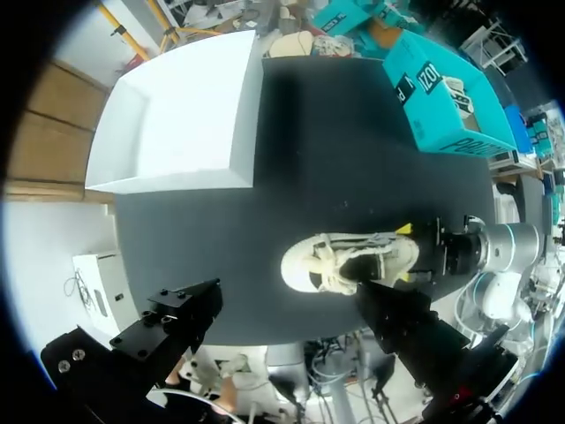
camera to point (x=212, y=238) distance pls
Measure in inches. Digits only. 13.7
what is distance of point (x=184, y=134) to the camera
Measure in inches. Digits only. 13.6
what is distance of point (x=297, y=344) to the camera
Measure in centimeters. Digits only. 95.2
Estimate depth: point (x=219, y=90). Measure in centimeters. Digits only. 34.2
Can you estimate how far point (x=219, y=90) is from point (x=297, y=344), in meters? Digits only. 1.251
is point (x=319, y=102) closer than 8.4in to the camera No
